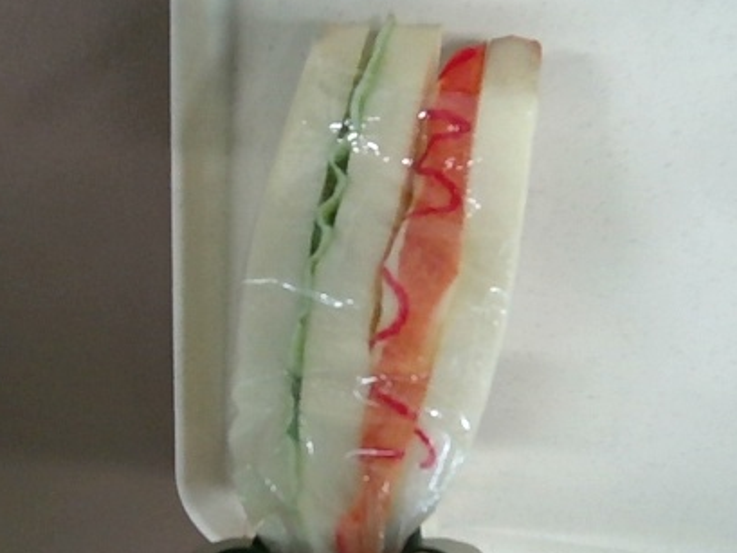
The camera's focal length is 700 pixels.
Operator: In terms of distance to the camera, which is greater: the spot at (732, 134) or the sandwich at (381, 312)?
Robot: The spot at (732, 134).
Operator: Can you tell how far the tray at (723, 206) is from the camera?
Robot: About 171 millimeters.
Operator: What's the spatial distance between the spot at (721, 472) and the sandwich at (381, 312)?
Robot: About 139 millimeters.
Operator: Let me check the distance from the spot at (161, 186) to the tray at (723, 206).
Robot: About 146 millimeters.
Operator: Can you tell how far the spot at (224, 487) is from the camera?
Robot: About 222 millimeters.
